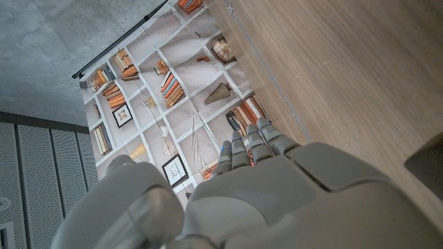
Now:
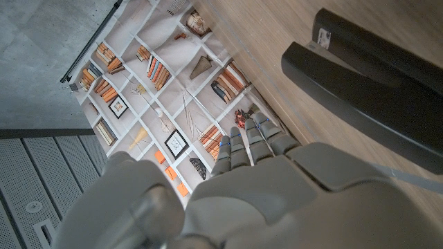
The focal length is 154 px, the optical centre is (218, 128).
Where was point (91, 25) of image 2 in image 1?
[118, 31]
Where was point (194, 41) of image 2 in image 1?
[216, 67]
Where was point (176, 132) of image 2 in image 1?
[177, 157]
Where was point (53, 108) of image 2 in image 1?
[58, 101]
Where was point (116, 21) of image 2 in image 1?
[142, 32]
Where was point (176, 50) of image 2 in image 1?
[196, 72]
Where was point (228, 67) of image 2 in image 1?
[248, 100]
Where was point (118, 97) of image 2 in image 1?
[124, 105]
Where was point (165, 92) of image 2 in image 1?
[175, 111]
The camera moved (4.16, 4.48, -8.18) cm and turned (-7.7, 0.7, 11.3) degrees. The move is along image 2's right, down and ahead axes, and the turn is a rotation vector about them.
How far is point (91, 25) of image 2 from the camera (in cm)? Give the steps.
Same point in image 1: (118, 31)
Lens distortion: small, but non-square pixels can throw off triangulation
Depth ≈ 100.1 cm
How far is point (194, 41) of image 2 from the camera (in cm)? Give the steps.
Same point in image 1: (216, 67)
Lens distortion: small, but non-square pixels can throw off triangulation
Depth ≈ 77.1 cm
